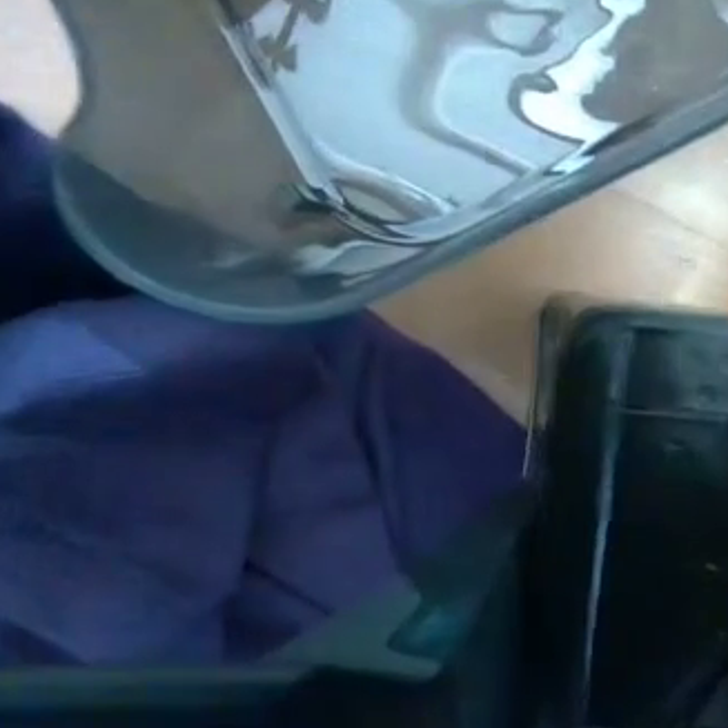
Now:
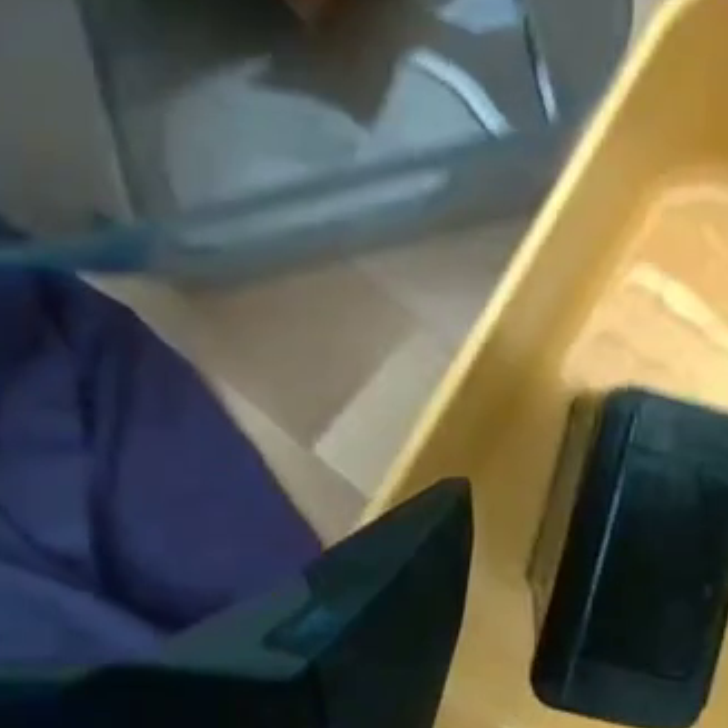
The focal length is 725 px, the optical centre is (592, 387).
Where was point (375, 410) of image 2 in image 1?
hidden
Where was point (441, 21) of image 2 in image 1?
out of view
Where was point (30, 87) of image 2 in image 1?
[119, 25]
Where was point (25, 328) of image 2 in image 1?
[287, 371]
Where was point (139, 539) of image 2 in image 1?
hidden
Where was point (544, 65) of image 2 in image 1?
out of view
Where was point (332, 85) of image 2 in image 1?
out of view
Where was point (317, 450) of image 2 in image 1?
hidden
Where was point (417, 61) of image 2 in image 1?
out of view
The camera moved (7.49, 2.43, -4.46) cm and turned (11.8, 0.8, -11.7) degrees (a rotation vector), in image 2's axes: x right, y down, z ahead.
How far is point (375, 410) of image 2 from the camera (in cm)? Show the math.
In image 1: hidden, so can't triangulate
Depth ≈ 20.8 cm
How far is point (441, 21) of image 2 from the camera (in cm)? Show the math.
In image 1: out of view, so can't triangulate
Depth ≈ 21.2 cm
